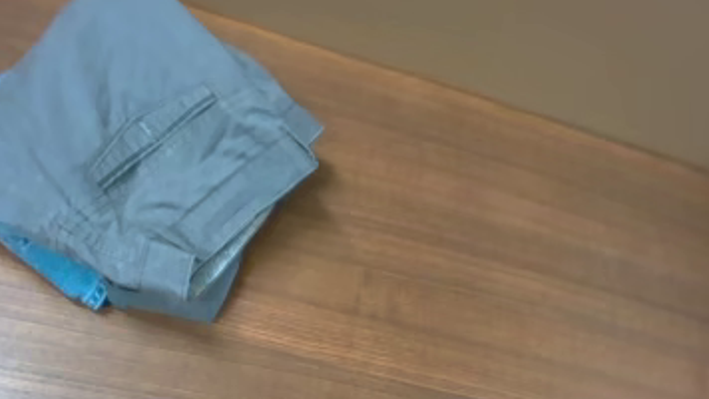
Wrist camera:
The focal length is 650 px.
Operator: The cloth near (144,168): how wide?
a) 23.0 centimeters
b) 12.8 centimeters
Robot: a) 23.0 centimeters
